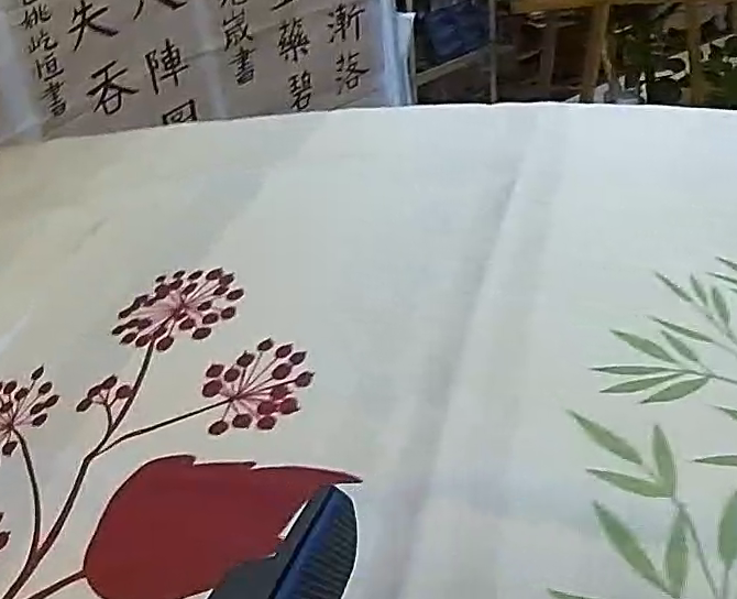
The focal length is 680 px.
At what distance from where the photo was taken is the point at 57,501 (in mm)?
198

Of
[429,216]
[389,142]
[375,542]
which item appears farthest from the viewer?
[389,142]

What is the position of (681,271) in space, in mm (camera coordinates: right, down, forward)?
(116, -11, 233)

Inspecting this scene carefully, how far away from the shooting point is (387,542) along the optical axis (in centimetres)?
16.7

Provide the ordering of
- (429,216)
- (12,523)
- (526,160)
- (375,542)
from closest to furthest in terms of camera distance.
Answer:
(375,542)
(12,523)
(429,216)
(526,160)

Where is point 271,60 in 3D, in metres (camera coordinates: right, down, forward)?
(-0.169, -0.374, 1.025)

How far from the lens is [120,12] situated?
2.775 ft

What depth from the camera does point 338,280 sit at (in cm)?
26.4

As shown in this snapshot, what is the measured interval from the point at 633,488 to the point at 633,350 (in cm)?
5.6

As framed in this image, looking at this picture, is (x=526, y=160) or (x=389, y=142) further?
(x=389, y=142)

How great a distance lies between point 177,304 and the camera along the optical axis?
0.272 m

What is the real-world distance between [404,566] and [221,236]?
0.192m

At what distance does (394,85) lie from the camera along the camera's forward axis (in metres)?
1.178

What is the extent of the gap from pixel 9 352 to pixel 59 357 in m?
0.033

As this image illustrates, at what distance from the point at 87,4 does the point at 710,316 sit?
892mm

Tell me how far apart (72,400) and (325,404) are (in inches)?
4.03

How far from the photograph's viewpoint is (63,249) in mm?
333

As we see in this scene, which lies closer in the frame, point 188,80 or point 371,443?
point 371,443

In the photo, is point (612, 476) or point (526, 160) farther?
point (526, 160)

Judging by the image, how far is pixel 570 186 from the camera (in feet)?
0.966

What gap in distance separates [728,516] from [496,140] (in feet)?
0.790

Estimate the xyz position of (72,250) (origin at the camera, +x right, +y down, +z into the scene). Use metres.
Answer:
(-0.157, -0.026, 0.329)

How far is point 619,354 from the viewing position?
205 millimetres
